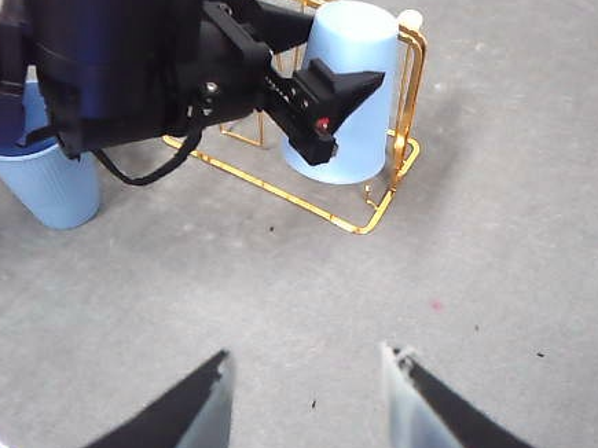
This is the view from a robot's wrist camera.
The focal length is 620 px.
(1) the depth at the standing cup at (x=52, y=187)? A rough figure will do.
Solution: Looks like 19 inches.
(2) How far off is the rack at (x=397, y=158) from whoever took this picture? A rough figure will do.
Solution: I'd estimate 22 inches.
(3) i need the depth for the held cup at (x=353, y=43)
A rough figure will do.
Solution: The camera is 14 inches from the held cup at (x=353, y=43).
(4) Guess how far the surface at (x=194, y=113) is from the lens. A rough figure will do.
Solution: Around 13 inches.
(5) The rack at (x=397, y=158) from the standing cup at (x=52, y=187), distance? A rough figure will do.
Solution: roughly 11 inches
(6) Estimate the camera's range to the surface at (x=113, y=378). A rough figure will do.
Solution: 19 inches or so.
